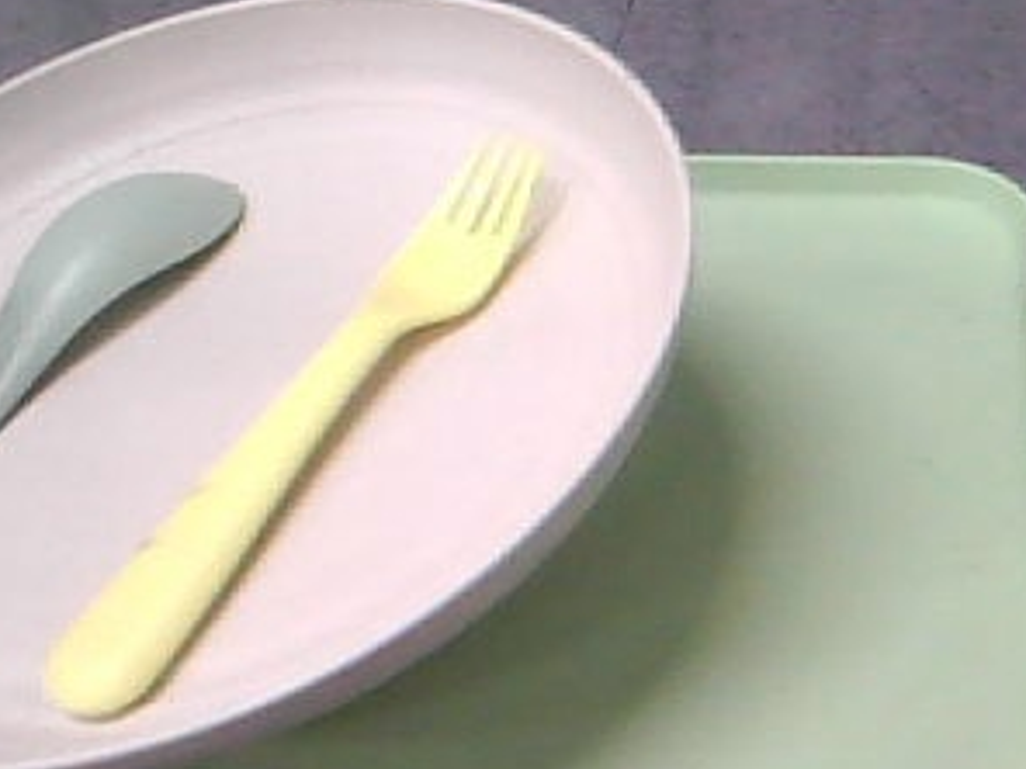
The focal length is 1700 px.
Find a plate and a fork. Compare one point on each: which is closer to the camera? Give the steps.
Plate: at (337, 98), depth ≈ 43.7 cm
Fork: at (136, 625), depth ≈ 34.4 cm
Compare the depths: 34.4 < 43.7
Answer: fork
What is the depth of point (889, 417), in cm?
43.3
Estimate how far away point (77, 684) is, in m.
0.337
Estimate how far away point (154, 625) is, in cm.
34.4
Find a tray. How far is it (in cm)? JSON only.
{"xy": [802, 642], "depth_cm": 37.1}
